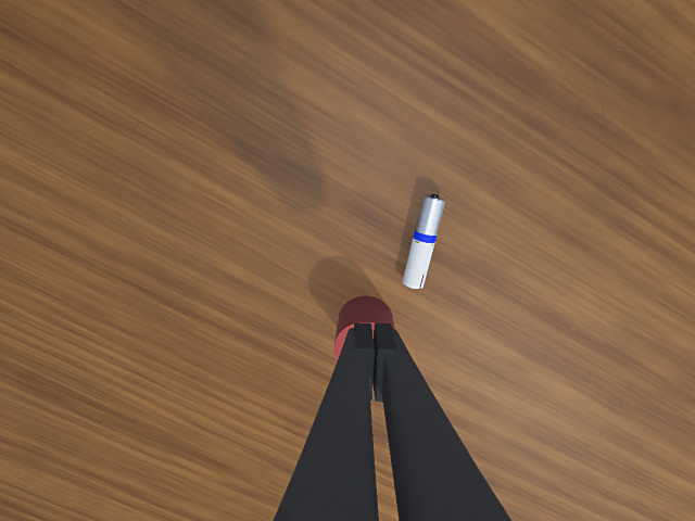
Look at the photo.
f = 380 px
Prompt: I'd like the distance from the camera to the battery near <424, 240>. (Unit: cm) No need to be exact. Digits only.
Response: 17

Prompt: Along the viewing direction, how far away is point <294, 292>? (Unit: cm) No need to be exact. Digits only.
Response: 20

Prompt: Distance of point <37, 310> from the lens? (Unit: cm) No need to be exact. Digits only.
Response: 21

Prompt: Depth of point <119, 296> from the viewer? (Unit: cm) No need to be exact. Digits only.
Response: 20

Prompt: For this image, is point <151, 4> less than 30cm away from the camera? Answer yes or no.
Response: yes

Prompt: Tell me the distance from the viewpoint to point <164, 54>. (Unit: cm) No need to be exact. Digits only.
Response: 16

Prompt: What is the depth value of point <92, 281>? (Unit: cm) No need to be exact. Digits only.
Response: 20

